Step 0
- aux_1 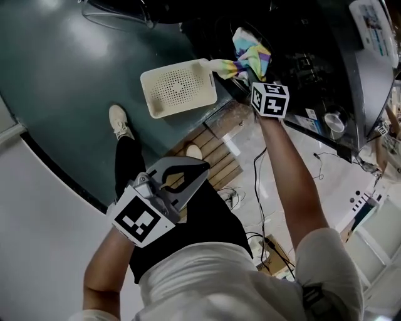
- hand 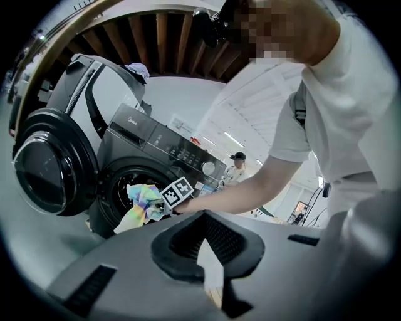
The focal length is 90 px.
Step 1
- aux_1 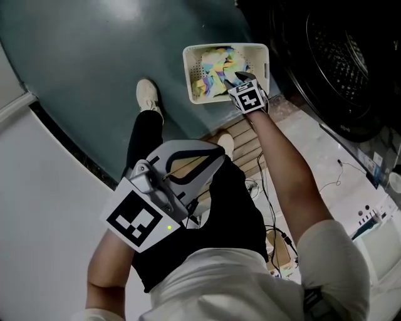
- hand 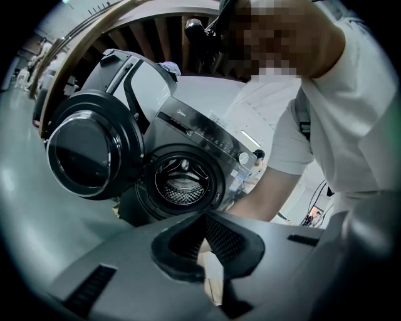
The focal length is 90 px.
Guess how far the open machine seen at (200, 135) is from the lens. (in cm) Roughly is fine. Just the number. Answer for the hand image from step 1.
44
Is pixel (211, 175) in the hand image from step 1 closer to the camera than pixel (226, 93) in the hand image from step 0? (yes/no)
Yes.
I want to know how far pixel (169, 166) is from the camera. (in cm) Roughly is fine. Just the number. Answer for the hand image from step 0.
39
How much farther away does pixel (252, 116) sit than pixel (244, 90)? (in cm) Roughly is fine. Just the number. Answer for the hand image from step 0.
60
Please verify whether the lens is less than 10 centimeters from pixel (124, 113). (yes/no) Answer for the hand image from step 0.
No.
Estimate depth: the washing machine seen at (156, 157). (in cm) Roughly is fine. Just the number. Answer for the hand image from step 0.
37
